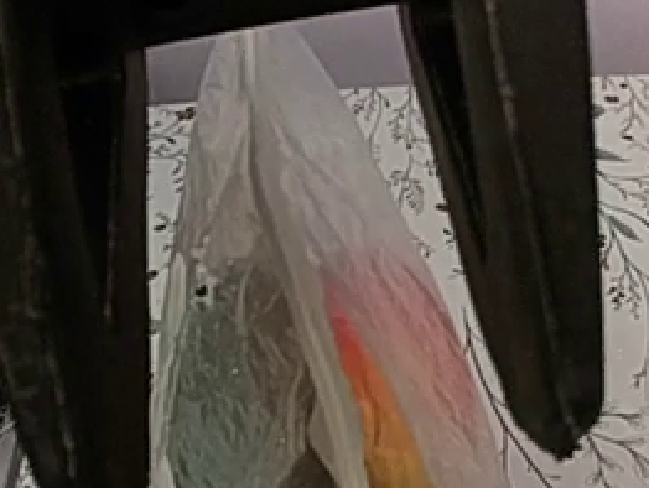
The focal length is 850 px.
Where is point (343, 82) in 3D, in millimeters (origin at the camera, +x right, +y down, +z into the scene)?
(14, -129, 668)

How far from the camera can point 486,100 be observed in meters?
0.06

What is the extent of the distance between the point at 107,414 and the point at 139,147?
4.9 centimetres

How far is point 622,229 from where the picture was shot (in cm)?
48.8

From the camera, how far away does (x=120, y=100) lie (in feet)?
0.33

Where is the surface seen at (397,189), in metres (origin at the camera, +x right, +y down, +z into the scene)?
(0.046, -0.035, 0.536)

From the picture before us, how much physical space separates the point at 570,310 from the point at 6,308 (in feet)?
0.13

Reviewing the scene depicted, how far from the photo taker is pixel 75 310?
6.1 centimetres

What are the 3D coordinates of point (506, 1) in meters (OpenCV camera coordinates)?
(0.013, -0.018, 0.059)

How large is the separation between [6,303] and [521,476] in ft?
1.12

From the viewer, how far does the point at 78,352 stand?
6.0 centimetres

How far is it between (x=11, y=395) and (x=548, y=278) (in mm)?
39

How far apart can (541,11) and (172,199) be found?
505 millimetres

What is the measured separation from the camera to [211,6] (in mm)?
119

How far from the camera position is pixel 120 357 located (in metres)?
0.07

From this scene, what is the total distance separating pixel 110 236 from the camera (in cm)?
8.0

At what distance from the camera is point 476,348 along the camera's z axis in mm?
427
